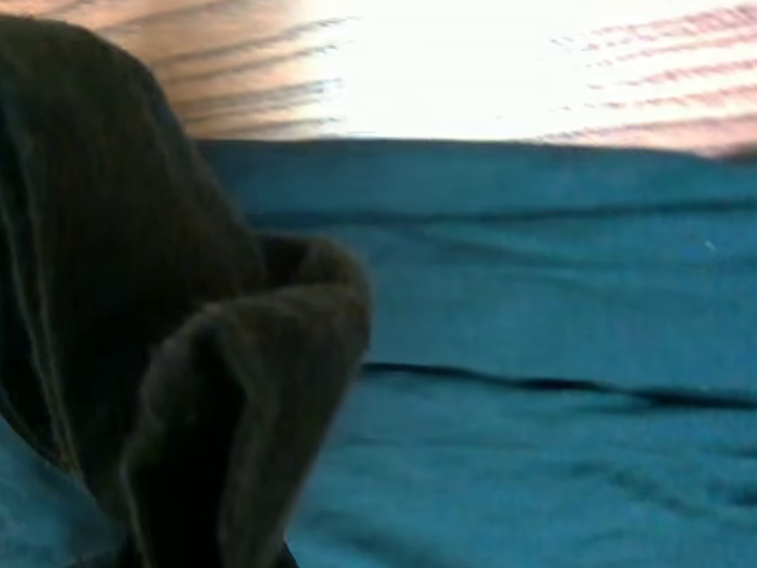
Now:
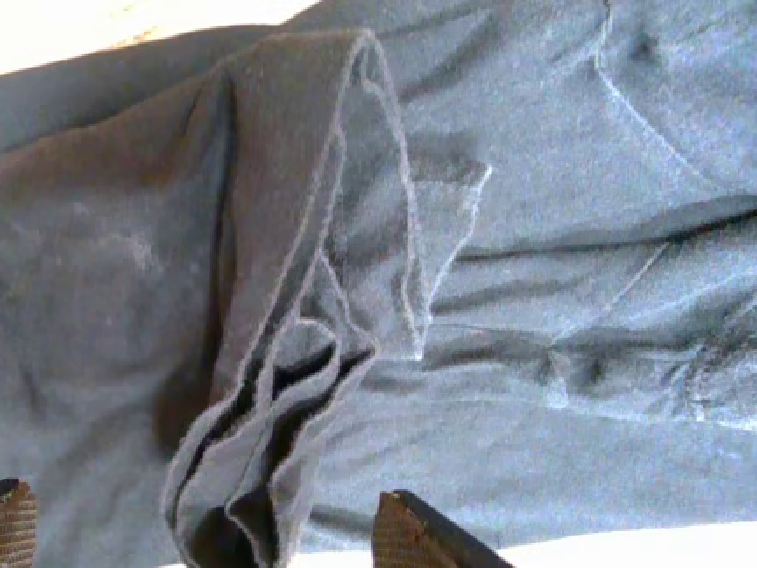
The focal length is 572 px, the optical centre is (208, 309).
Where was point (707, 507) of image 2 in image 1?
out of view
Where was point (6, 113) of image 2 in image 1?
[410, 170]
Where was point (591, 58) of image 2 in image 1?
out of view
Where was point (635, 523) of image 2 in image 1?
out of view
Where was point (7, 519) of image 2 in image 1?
on the gripper
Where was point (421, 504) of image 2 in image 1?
on the gripper
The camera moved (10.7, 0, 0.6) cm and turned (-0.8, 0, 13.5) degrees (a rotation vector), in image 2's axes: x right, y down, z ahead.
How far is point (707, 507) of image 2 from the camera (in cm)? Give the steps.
Match in image 1: out of view, so can't triangulate
Estimated depth: about 20.8 cm
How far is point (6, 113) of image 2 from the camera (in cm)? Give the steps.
Match in image 1: (410, 170)
Lens distortion: small
Corrected for the turn = (410, 170) rotated by (0.8, 0, -13.5) degrees = (372, 118)
Parallax in x = 372 - 6 = 366 px
Pixels from centre = 372 - 208 = 164 px
Depth = (focal length * move right - pixels from centre * move ahead) / parallax = (572 * 10.7 - 164 * 0.6) / 366 = (6120.4 - 98.4) / 366 = 6022 / 366 = 16.5 cm
